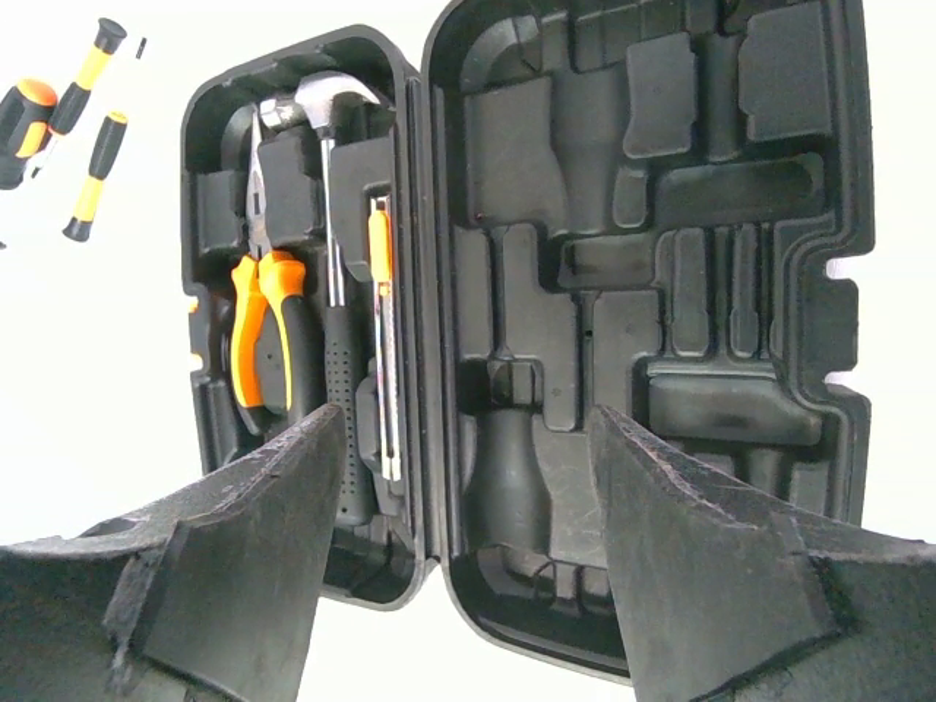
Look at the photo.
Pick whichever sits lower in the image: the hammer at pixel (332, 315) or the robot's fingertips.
The robot's fingertips
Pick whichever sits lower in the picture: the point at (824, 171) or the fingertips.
The fingertips
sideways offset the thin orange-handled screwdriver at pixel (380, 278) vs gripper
1.4 inches to the left
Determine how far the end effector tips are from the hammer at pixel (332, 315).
Roughly 5.4 inches
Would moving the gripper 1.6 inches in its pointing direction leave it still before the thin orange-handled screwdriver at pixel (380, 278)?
Yes
